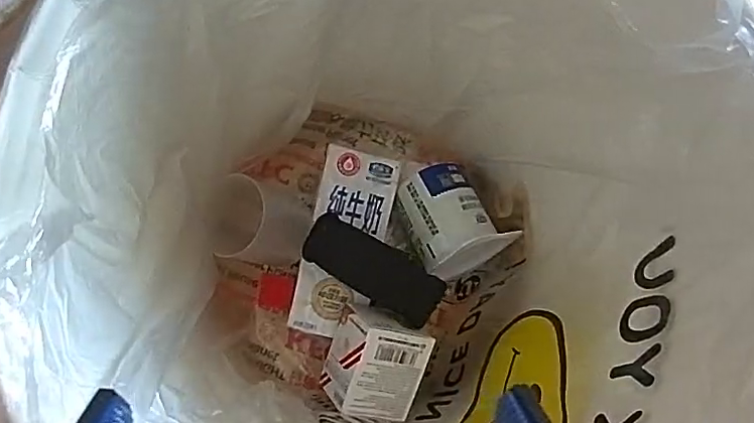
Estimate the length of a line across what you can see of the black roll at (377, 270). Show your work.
True span: about 8.9 cm
Endpoints: (311, 227), (435, 309)
Apparent span = sqrt((435 - 311)^2 + (309 - 227)^2) = 149 px
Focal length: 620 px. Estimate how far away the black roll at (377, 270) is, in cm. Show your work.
Distance = focal length * true span / apparent span = 620 * 8.9 / 149 = 37.0 cm
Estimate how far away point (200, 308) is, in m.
0.31
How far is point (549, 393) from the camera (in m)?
0.26
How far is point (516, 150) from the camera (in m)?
0.33
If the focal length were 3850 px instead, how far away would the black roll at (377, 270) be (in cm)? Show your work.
Distance = focal length * true span / apparent span = 3850 * 8.9 / 149 = 230.0 cm
